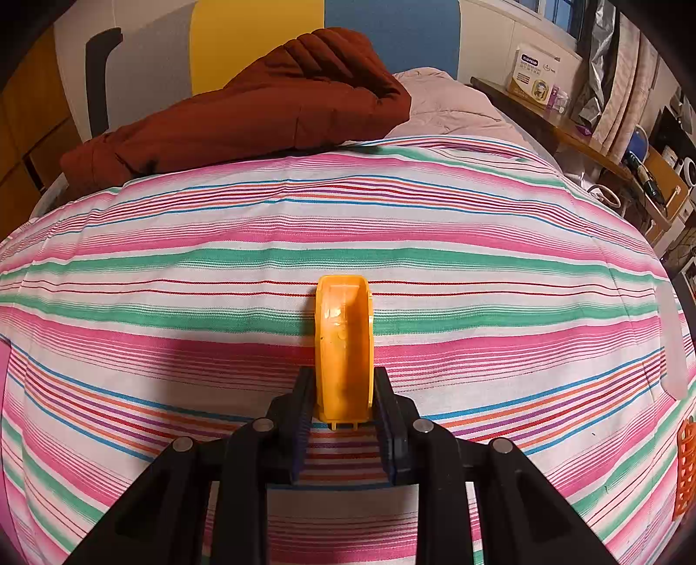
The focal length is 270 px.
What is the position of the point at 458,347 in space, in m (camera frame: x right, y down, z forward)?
(0.063, 0.024, 0.134)

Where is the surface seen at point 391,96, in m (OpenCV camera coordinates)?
(0.043, -0.181, 0.179)

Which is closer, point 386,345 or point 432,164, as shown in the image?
point 386,345

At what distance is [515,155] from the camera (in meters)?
0.260

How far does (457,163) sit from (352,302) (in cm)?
21.5

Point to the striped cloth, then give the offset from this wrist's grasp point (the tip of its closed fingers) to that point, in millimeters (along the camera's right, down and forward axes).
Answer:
(348, 217), offset (3, -97, 52)

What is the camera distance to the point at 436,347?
13.5 cm

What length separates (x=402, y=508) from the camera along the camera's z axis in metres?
0.092

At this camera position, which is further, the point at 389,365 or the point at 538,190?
the point at 538,190

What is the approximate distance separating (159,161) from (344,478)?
0.319 m

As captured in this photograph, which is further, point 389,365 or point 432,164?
point 432,164

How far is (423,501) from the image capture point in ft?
0.173

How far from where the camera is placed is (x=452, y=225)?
0.595 feet

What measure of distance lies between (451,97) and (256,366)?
0.495 meters

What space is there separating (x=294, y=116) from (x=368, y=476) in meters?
0.253

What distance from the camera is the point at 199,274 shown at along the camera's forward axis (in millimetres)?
152

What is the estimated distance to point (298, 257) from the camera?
0.162 m

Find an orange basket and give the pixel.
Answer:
(687, 469)

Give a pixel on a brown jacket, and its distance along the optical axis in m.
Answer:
(261, 108), 0.183 m

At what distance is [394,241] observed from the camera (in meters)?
0.171
